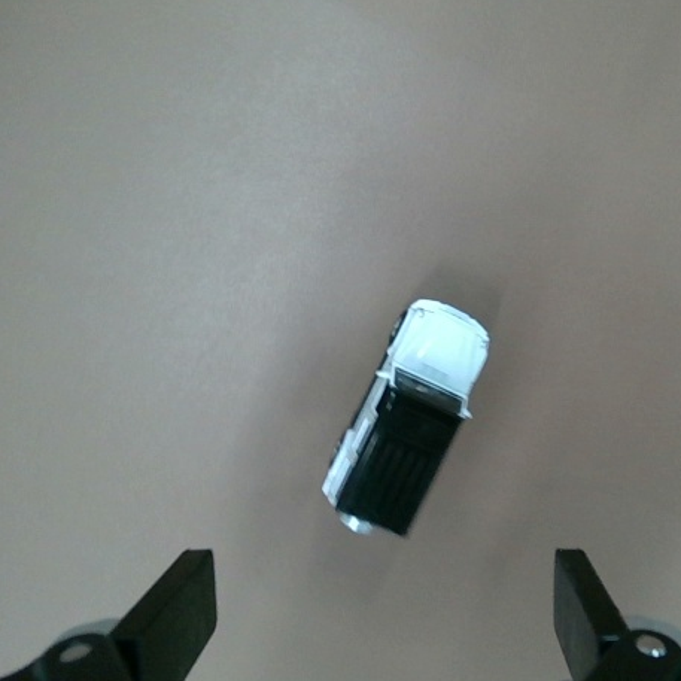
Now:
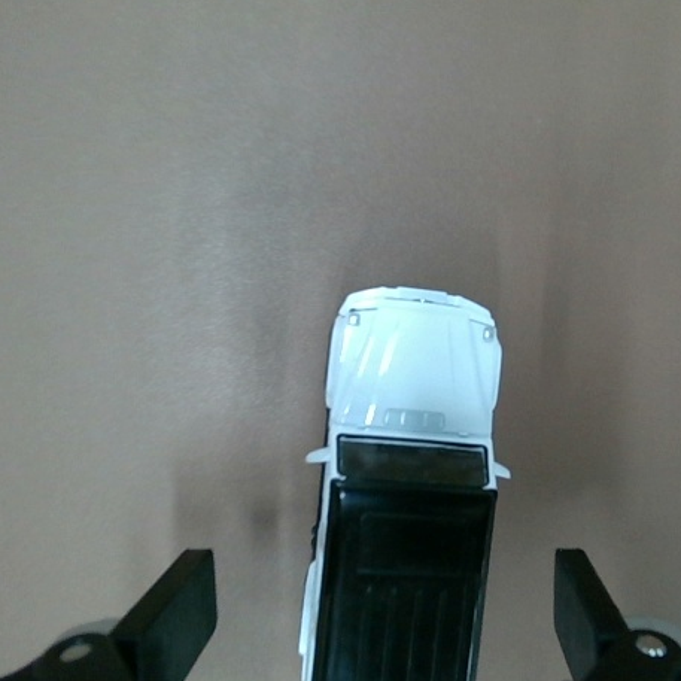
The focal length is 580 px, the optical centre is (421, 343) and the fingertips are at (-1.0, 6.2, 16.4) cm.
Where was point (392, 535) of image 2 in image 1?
[409, 421]
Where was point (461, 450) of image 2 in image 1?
[451, 396]
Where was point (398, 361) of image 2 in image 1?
[435, 343]
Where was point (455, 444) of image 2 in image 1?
[449, 392]
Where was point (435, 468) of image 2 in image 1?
[437, 399]
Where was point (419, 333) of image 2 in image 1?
[450, 332]
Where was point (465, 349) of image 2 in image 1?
[469, 348]
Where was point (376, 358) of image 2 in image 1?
[425, 337]
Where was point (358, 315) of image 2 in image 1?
[423, 312]
